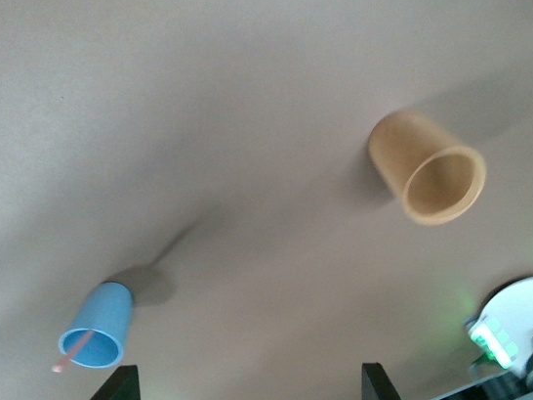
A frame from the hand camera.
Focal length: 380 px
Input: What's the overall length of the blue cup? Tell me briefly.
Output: Roughly 11.6cm.
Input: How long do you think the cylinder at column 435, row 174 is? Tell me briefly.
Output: Around 14.0cm, longest side.
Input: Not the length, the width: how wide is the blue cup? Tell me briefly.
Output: Looks like 7.7cm.
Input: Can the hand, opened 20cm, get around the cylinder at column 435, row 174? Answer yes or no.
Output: yes
